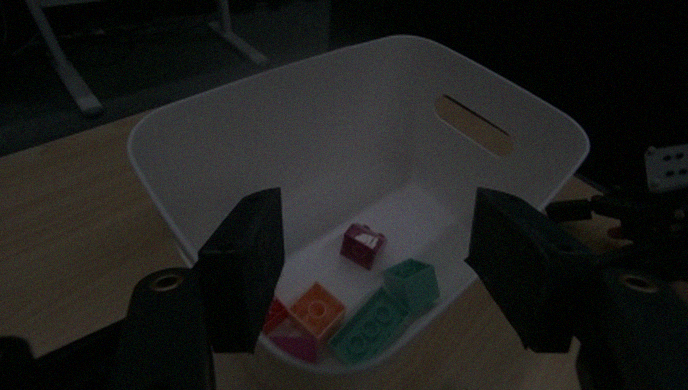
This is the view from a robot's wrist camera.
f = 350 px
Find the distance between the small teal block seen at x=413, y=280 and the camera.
About 27.6 centimeters

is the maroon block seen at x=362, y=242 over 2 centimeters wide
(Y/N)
Y

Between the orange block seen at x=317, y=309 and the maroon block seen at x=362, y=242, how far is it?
About 6.7 centimeters

